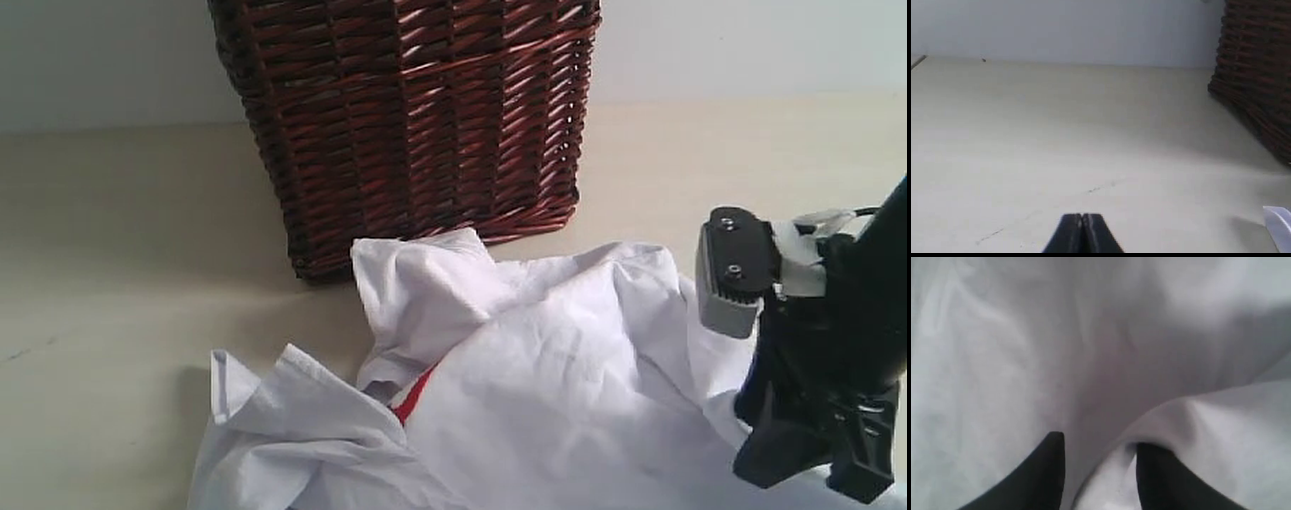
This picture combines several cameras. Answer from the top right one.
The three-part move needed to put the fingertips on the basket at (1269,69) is 227 millimeters right, 10 millimeters up and 330 millimeters forward.
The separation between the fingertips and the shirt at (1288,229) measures 281 millimeters.
